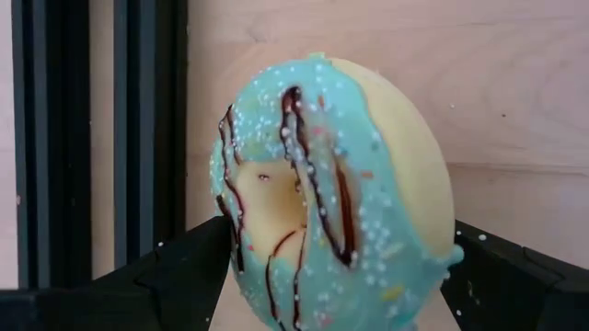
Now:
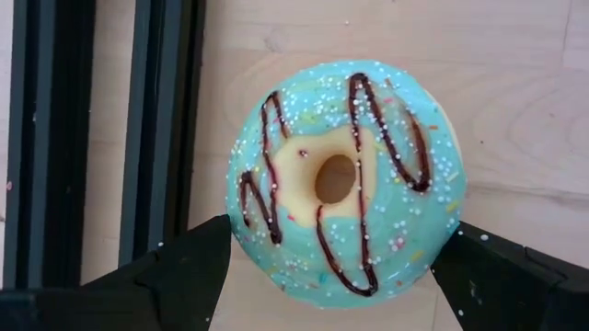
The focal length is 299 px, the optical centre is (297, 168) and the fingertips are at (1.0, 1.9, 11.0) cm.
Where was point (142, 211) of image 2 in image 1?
[133, 214]
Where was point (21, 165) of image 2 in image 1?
[26, 175]
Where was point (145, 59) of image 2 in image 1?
[126, 66]
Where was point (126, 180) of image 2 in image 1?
[116, 186]
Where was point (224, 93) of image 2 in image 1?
[211, 91]
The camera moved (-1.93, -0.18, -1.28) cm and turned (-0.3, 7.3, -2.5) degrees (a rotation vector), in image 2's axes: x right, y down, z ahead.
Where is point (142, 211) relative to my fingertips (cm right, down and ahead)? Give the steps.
In image 1: (133, 214)
Lens distortion: small
Corrected for the turn = (133, 214) rotated by (0.3, -7.3, 2.5) degrees = (78, 208)
Disparity in x = 78 − 142 = -64 px
Pixels from centre = 78 − 297 = -219 px
Depth = (focal length × move right − pixels from centre × move ahead) / disparity = (299 × (-1.93) − (-219) × (-1.28)) / (-64) = (-577.07 − 280.32) / (-64) = -857.39 / (-64) = 13.4 cm
Right of the camera = (x − centre x) × depth / focal length = (142 − 297) × 13.4 / 299 = -6.9 cm
Down from the camera = (y − centre y) × depth / focal length = (211 − 168) × 13.4 / 299 = 1.9 cm
Offset = (right, down, depth) − fingertips = (-6.9, 1.9, 13.4) − (1.0, 1.9, 11.0) = (-7.9, 0.0, 2.4) cm
Between the fingers? no
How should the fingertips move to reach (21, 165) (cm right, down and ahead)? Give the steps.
In image 1: (26, 175)
Lens distortion: small
Corrected for the turn = (26, 175) rotated by (0.3, -7.3, 2.5) degrees = (-53, 160)
Disparity in x = -53 − 21 = -74 px
Pixels from centre = -53 − 297 = -350 px
Depth = (focal length × move right − pixels from centre × move ahead) / disparity = (299 × (-1.93) − (-350) × (-1.28)) / (-74) = (-577.07 − 448) / (-74) = -1025.07 / (-74) = 13.9 cm
Right of the camera ≈ -13.0 cm
Down from the camera ≈ -0.1 cm
Offset = (right, down, depth) − fingertips = (-13.0, -0.1, 13.9) − (1.0, 1.9, 11.0) = (-14.0, -2.0, 2.9) cm
Between the fingers? no
